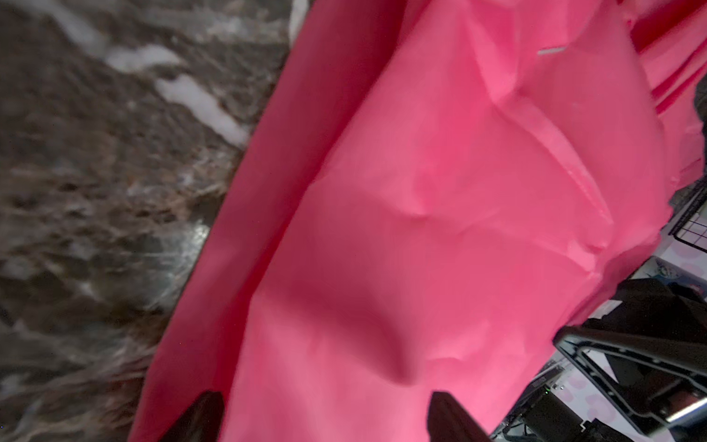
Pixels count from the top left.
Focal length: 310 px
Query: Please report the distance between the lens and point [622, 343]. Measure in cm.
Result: Point [622, 343] sits about 22.7 cm away.
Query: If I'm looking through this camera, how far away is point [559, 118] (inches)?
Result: 4.4 in or so.
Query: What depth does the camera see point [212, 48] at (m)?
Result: 0.060 m or so.
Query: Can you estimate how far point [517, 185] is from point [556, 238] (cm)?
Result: 4.4 cm
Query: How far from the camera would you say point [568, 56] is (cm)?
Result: It's about 10.6 cm away.
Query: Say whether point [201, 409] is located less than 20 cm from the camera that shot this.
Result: Yes.
